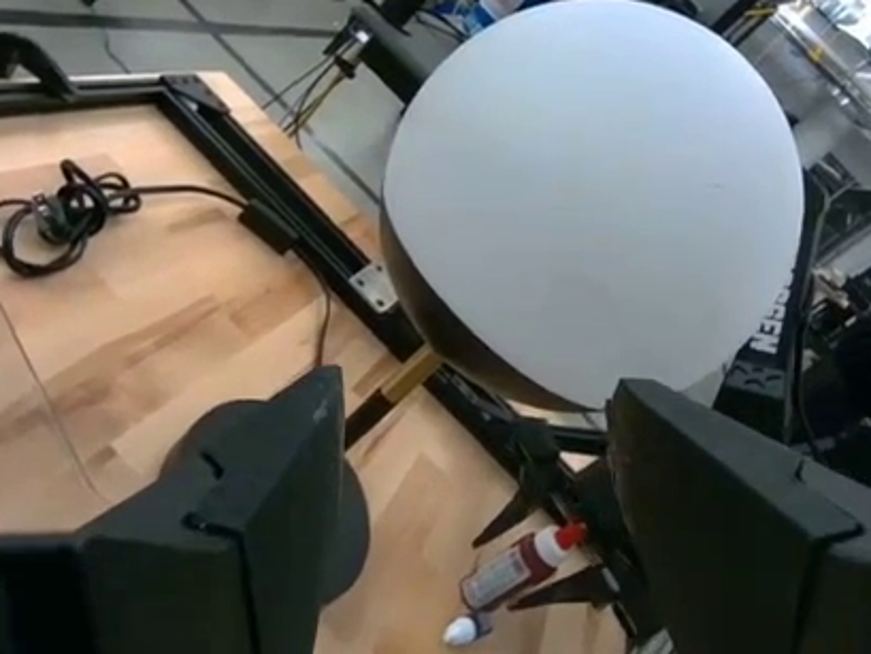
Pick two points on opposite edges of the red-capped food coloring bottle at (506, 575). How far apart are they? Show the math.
Real span ≈ 11.3 cm
Edge pixels: (464, 604), (581, 526)
Span in the image = √((581 − 464)² + (604 − 526)²) = 141 px
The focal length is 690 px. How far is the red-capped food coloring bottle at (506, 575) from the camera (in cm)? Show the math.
Distance from the camera = focal length × real span ÷ span in the image = 690 × 11.3 ÷ 141 = 55.3 cm
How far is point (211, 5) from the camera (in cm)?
317.0
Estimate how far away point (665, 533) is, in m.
0.089
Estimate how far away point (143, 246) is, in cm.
57.2
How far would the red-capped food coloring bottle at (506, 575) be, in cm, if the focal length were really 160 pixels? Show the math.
Distance from the camera = focal length × real span ÷ span in the image = 160 × 11.3 ÷ 141 = 12.8 cm
